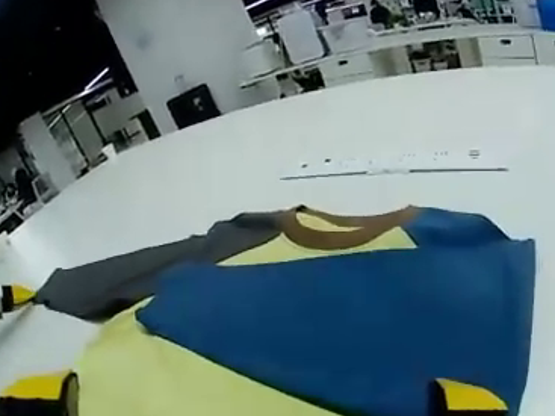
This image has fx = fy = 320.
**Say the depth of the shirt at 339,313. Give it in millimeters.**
197

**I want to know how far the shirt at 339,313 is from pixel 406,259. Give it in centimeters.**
6.3

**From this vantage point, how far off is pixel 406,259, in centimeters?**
21.4

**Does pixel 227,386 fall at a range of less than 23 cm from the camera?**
yes

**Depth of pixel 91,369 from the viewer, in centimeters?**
21.9

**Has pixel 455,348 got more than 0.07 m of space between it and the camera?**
yes

